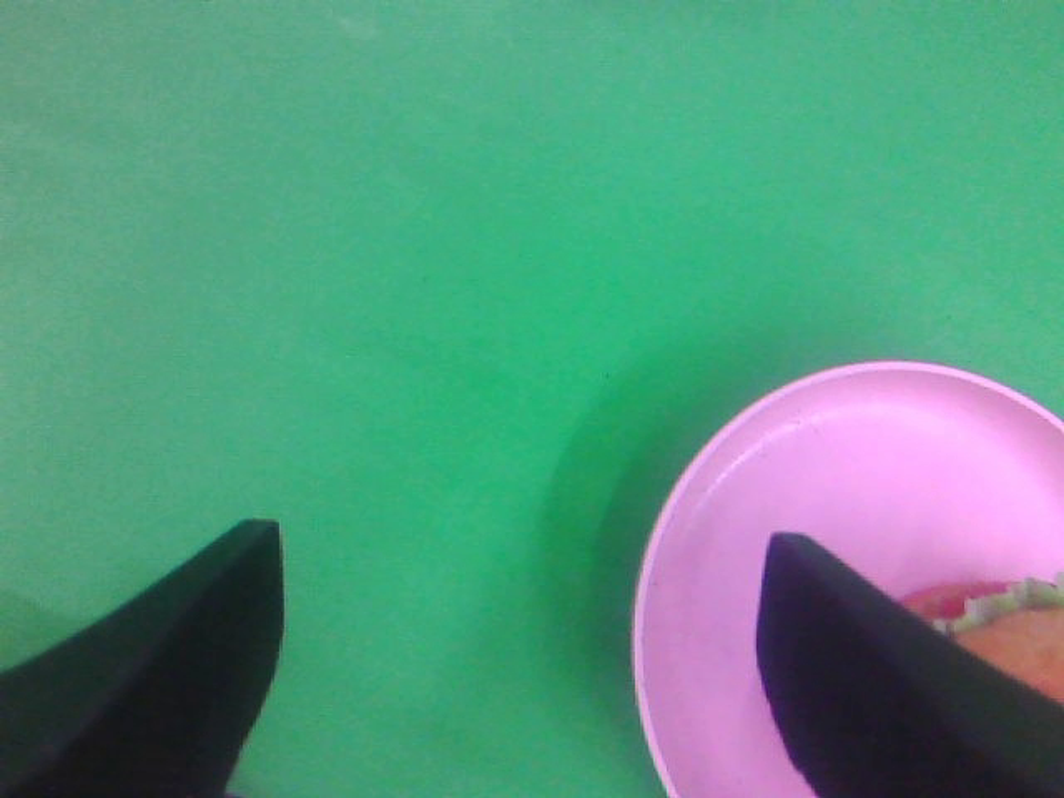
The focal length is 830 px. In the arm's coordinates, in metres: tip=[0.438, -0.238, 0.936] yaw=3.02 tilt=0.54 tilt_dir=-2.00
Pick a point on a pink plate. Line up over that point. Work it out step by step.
Pink plate: pixel (832, 501)
Spot straight below the gripper: (427, 527)
Offset right in the image ≈ 0.152 m
Offset up in the image ≈ 0.010 m
Image right, in the arm's axes = (cos(yaw), sin(yaw)) = (cos(3.02), sin(3.02)) = (-0.993, 0.121)
Image up, in the arm's axes = (-sin(yaw), cos(yaw)) = (-0.121, -0.993)
Move = offset right × image right + offset up × image up = 0.152 × (-0.993, 0.121) + 0.010 × (-0.121, -0.993) = (-0.152, 0.008) m
Goal = tip + move = (0.438, -0.238) + (-0.152, 0.008) = (0.286, -0.230) m
Distance to move = √((-0.152)² + 0.008²) = 0.152 m
Already lined up (within 0.02 m)? 0.152 ≥ 0.02, so no
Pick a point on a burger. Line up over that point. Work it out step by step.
Burger: pixel (998, 620)
Spot straight below the gripper: (427, 527)
Offset right in the image ≈ 0.171 m
Offset up in the image ≈ -0.026 m
Image right, in the arm's axes = (cos(yaw), sin(yaw)) = (cos(3.02), sin(3.02)) = (-0.993, 0.121)
Image up, in the arm's axes = (-sin(yaw), cos(yaw)) = (-0.121, -0.993)
Move = offset right × image right + offset up × image up = 0.171 × (-0.993, 0.121) + (-0.026) × (-0.121, -0.993) = (-0.167, 0.047) m
Goal = tip + move = (0.438, -0.238) + (-0.167, 0.047) = (0.271, -0.191) m
Distance to move = √((-0.167)² + 0.047²) = 0.173 m
Already lined up (within 0.02 m)? 0.173 ≥ 0.02, so no
